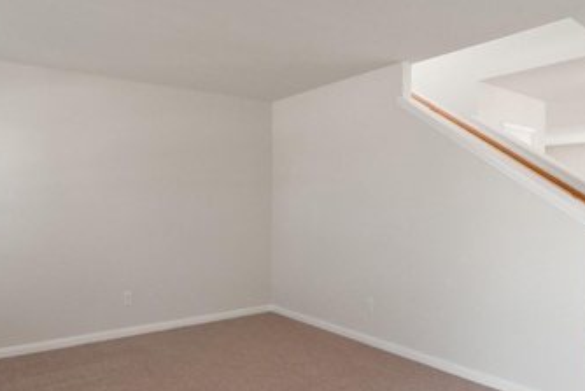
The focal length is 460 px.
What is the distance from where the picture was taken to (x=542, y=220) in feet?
10.3

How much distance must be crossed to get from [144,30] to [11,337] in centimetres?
271

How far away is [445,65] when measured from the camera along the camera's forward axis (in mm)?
5011

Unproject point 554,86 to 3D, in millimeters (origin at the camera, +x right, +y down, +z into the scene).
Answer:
(2702, -1135, 4962)

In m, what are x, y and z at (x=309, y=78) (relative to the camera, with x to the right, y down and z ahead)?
(0.14, -1.11, 4.33)

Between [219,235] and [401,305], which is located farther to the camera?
[219,235]

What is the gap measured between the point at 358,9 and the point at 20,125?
287 centimetres

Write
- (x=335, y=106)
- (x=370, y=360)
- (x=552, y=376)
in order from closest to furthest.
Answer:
(x=552, y=376) → (x=370, y=360) → (x=335, y=106)

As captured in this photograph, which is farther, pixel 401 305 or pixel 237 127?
pixel 237 127

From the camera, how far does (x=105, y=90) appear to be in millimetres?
4106

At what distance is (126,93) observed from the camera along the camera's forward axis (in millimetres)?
4234

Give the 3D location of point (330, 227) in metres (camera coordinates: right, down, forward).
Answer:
(0.35, 0.31, 4.61)

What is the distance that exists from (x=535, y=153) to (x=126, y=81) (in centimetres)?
368

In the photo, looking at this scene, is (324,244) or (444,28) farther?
(324,244)

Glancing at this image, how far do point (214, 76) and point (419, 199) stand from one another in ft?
6.99

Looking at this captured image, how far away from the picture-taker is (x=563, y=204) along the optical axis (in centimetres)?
304

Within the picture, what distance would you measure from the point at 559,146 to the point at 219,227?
8.59 m

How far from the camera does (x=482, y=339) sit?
341 centimetres

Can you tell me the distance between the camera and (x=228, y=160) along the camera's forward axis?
16.3 ft

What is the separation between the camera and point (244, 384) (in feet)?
10.5

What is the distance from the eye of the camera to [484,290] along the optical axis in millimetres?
3425

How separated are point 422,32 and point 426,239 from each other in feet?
5.24

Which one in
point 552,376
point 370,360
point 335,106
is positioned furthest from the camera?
point 335,106
